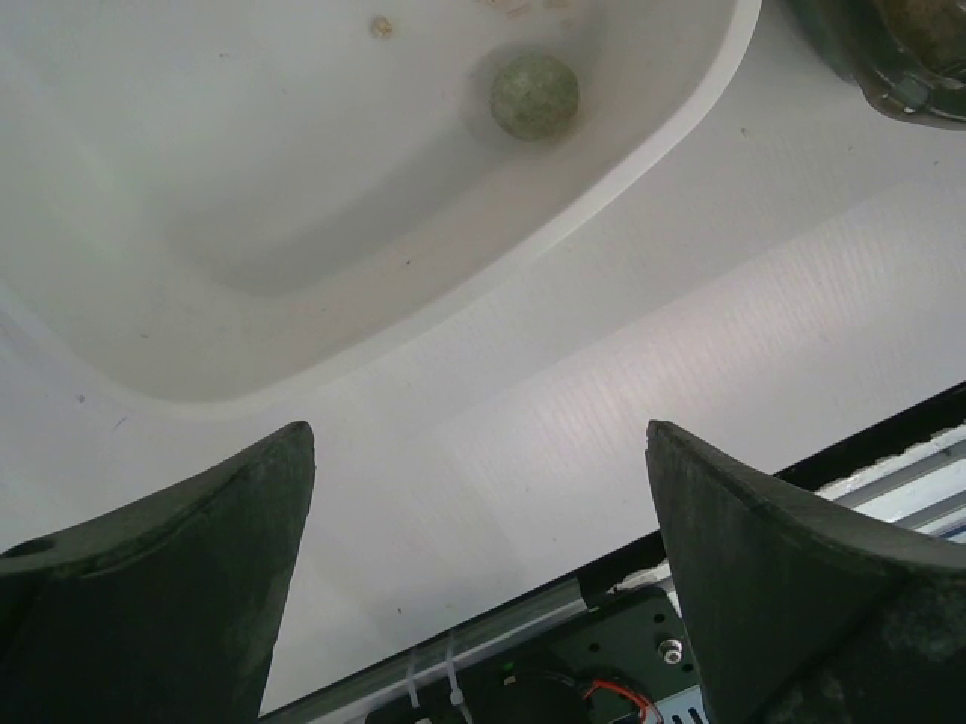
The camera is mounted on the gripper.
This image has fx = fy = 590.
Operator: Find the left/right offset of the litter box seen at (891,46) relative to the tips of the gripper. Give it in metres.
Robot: right: 0.136 m
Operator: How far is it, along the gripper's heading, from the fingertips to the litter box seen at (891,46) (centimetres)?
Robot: roughly 12.1 cm
